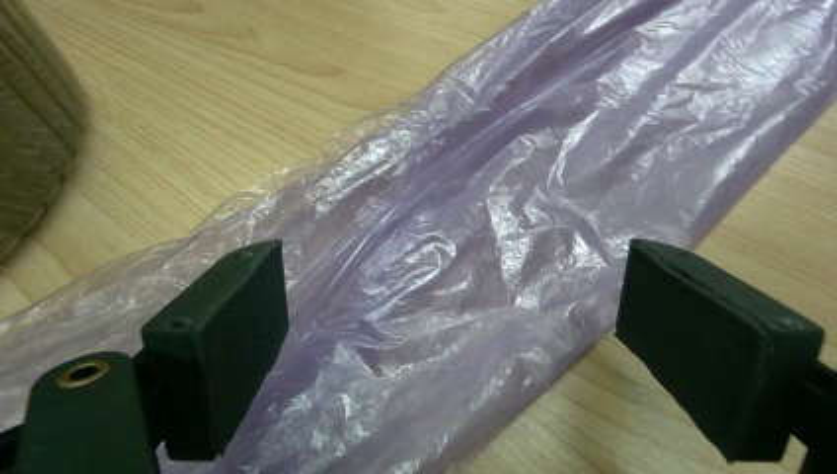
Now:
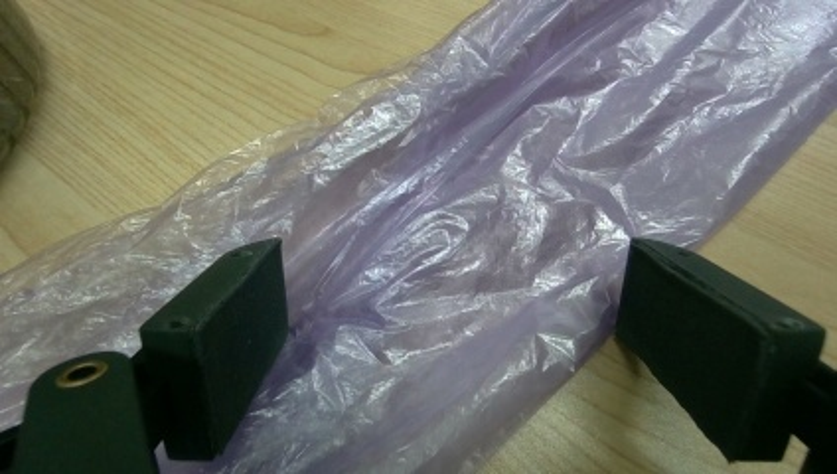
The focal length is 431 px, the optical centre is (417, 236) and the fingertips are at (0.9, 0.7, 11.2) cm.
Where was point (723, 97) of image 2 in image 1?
[695, 127]
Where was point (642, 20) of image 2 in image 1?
[620, 56]
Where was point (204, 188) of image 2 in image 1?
[222, 220]
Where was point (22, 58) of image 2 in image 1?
[68, 103]
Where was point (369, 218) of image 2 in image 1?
[366, 240]
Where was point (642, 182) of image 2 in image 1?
[618, 208]
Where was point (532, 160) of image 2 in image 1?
[515, 189]
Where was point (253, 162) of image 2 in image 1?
[264, 197]
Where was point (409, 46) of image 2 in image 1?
[412, 82]
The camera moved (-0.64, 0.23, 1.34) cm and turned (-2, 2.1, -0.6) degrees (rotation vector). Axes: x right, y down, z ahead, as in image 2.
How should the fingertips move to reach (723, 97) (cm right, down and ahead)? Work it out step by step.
Match in image 1: (695, 127)
Lens distortion: small
With the camera's turn undone = (695, 127) rotated by (2, -2.1, 0.6) degrees = (677, 116)
Shift in x = 677 - 723 = -46 px
Pixels from centre = 677 - 417 = 260 px
Depth = (focal length * move right - pixels from centre * move ahead) / shift = (431 * (-0.64) - 260 * 1.34) / (-46) = (-275.84 - 348.4) / (-46) = -624.24 / (-46) = 13.6 cm
Right of the camera = (x - centre x) * depth / focal length = (723 - 417) * 13.6 / 431 = 9.7 cm
Down from the camera = (y - centre y) * depth / focal length = (97 - 236) * 13.6 / 431 = -4.4 cm
From the fingertips = (right, down, depth) - fingertips = (9.7, -4.4, 13.6) - (0.9, 0.7, 11.2) = (8.8, -5.1, 2.4) cm
If I closed now, would that point be between the fingertips? no
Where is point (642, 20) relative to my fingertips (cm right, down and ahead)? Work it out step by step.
Match in image 1: (620, 56)
Lens distortion: small
With the camera's turn undone = (620, 56) rotated by (2, -2.1, 0.6) degrees = (606, 43)
Shift in x = 606 - 642 = -36 px
Pixels from centre = 606 - 417 = 189 px
Depth = (focal length * move right - pixels from centre * move ahead) / shift = (431 * (-0.64) - 189 * 1.34) / (-36) = (-275.84 - 253.26) / (-36) = -529.1 / (-36) = 14.7 cm
Right of the camera: about 7.8 cm
Down from the camera: about -7.5 cm
From the fingertips = (right, down, depth) - fingertips = (7.8, -7.5, 14.7) - (0.9, 0.7, 11.2) = (6.9, -8.2, 3.5) cm
If I closed now, would that point be between the fingertips? no
